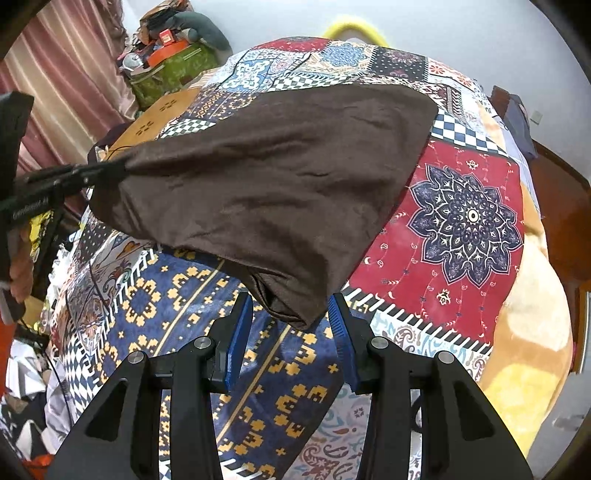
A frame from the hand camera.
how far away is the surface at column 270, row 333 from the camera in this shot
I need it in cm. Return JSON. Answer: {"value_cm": 14.7}
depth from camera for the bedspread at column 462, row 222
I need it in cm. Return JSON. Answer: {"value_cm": 15.3}
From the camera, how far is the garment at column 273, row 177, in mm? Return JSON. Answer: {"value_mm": 186}
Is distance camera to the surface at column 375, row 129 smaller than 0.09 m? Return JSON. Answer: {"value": false}
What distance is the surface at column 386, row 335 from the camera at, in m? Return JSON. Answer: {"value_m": 0.147}
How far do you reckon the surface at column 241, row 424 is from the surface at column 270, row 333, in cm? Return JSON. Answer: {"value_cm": 6.9}
